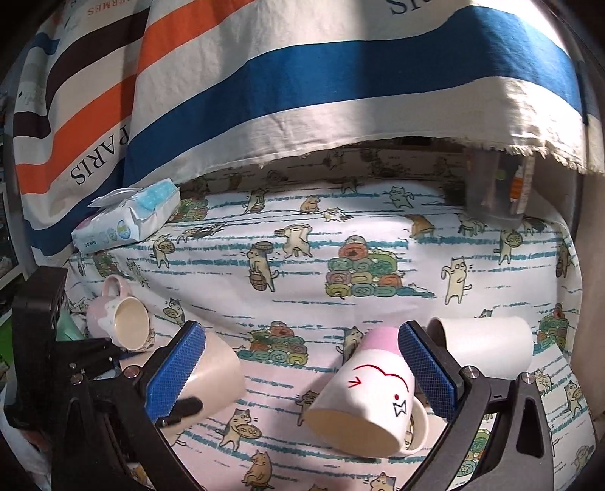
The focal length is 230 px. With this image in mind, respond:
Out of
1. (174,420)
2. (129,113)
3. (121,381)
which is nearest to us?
(121,381)

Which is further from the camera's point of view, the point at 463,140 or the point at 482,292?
the point at 482,292

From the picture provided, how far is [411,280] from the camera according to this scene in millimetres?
204

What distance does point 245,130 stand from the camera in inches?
8.04

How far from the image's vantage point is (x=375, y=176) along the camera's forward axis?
0.30 m

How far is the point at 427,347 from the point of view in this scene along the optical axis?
0.08 meters

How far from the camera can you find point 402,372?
15.1 cm

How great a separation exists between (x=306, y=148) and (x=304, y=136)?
0.042ft

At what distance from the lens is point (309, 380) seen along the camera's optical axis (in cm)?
22.8

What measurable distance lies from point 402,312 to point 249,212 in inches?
8.39

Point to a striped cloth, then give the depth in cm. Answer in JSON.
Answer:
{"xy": [303, 94], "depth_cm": 17.6}

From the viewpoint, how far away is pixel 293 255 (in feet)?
0.71

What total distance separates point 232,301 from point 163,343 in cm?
15.3

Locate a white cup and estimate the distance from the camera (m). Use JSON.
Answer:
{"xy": [488, 348], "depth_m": 0.142}

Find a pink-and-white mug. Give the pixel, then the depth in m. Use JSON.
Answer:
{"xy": [367, 397], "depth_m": 0.128}

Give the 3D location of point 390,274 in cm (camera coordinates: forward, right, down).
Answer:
(20.7, 8.2, 1.8)

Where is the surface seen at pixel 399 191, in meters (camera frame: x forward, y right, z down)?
(0.266, 0.121, -0.079)

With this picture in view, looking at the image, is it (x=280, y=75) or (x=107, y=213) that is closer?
(x=280, y=75)

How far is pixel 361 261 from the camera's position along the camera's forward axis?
0.679 ft

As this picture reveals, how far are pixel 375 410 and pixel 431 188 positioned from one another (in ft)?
0.87
